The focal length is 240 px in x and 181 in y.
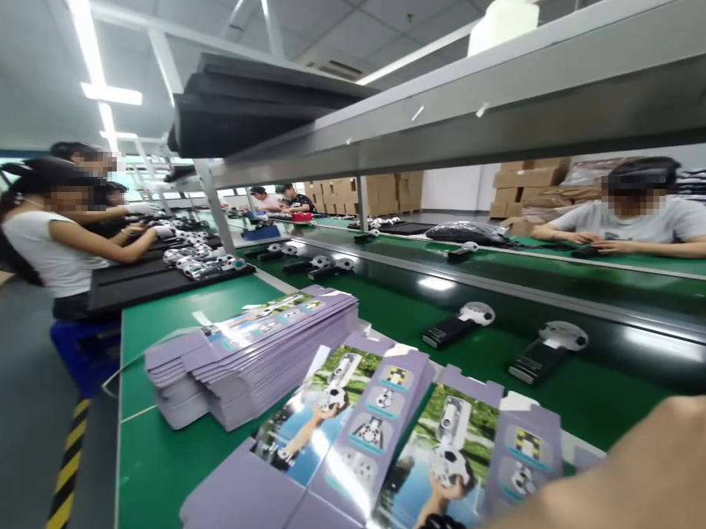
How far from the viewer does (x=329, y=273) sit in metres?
0.826

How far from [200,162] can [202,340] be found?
0.939 meters

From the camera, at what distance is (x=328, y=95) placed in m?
0.413

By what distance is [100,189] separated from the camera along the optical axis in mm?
1044

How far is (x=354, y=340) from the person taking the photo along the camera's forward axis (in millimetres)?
426

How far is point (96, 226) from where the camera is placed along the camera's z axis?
76.61 inches

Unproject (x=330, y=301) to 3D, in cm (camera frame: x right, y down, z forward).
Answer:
(-4.1, 9.1, 45.1)

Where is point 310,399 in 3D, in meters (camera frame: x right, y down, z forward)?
(-0.056, 0.236, 0.325)

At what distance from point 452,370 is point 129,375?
21.34 inches

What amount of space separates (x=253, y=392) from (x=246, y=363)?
5.4cm

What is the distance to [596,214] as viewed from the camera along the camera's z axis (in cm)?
107.0

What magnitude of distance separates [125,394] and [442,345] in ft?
1.734

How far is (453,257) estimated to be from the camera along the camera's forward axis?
3.151 feet

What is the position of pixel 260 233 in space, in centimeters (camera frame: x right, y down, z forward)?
(-56.9, -25.8, 148.6)

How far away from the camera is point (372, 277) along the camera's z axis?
1.794 m

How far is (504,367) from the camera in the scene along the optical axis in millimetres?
375
